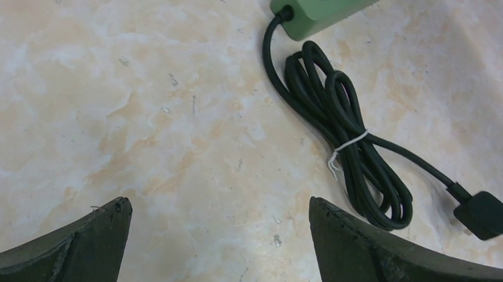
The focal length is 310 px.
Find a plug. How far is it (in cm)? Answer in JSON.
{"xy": [485, 215], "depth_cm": 26.0}
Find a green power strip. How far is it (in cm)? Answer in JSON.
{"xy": [318, 10], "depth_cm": 25.6}
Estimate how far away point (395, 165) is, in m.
0.284
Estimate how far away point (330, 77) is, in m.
0.229
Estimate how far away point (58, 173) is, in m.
0.194
